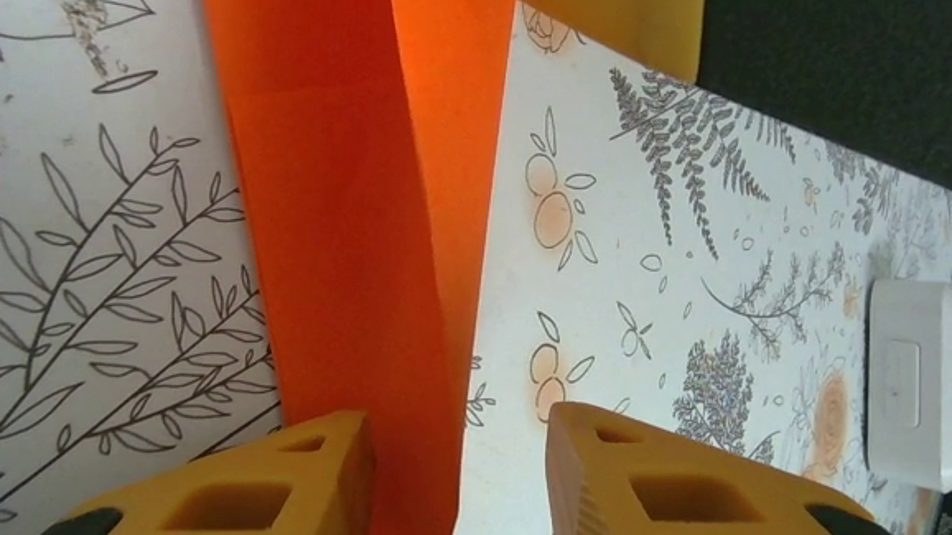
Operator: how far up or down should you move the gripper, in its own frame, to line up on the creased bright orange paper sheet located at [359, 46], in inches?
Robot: 2.1 up
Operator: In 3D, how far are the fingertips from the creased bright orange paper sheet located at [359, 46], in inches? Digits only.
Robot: 2.2
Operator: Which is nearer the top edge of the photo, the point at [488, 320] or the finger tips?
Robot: the point at [488, 320]
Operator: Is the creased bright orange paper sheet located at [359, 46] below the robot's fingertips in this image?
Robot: no
